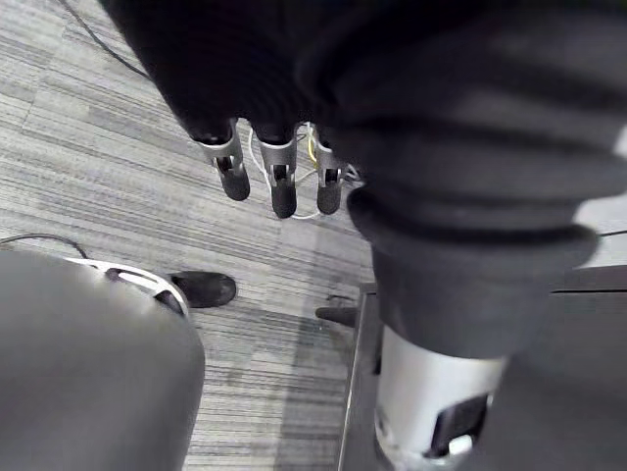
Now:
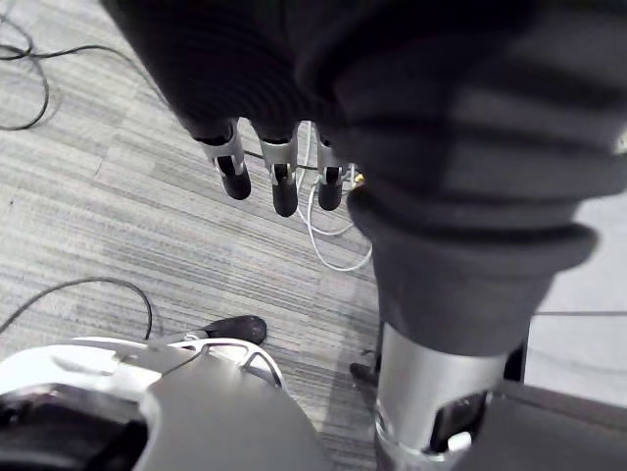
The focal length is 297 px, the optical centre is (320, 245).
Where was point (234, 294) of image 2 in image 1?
[190, 247]
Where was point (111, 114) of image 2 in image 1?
[37, 54]
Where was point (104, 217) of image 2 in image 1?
[37, 168]
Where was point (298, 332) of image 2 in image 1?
[261, 281]
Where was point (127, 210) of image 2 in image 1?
[62, 159]
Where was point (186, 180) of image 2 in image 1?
[126, 126]
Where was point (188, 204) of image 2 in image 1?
[130, 152]
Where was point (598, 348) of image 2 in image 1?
hidden
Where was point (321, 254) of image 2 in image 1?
hidden
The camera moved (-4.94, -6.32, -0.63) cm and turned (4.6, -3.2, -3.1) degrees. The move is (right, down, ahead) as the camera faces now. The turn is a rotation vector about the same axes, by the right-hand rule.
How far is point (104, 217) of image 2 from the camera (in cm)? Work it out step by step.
Match in image 1: (37, 168)
Lens distortion: small
Without the rotation = (37, 168) rotated by (-4.6, 3.2, 3.1) degrees = (75, 182)
Parallax in y = 182 - 217 = -35 px
Pixels from centre = 182 - 245 = -63 px
Depth = (focal length * move down - pixels from centre * move ahead) / parallax = (297 * (-6.32) - (-63) * (-0.63)) / (-35) = (-1877.04 - 39.69) / (-35) = -1916.73 / (-35) = 54.8 cm
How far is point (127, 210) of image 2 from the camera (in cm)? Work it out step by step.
Match in image 1: (62, 159)
Lens distortion: small
Without the rotation = (62, 159) rotated by (-4.6, 3.2, 3.1) degrees = (99, 175)
Parallax in y = 175 - 210 = -35 px
Pixels from centre = 175 - 245 = -70 px
Depth = (focal length * move down - pixels from centre * move ahead) / parallax = (297 * (-6.32) - (-70) * (-0.63)) / (-35) = (-1877.04 - 44.1) / (-35) = -1921.14 / (-35) = 54.9 cm
